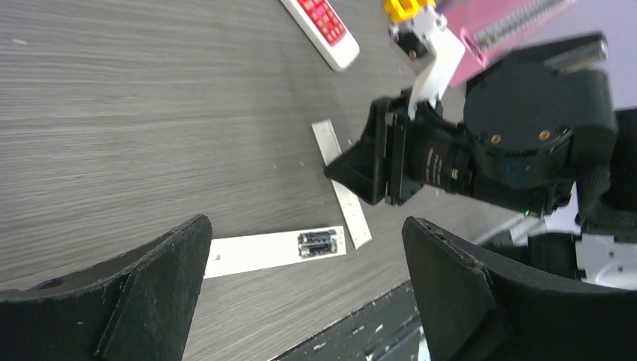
Input: How big is the sideways gap from the hand to the white remote seen at (255, 254), and which way?
Options: left by 5.0 cm | right by 5.0 cm
Output: left by 5.0 cm
Input: How much further along its pointing direction must the tool tip go to reach the level of the white remote seen at (255, 254)?
Options: 8.0 cm | 4.9 cm
Output: 4.9 cm
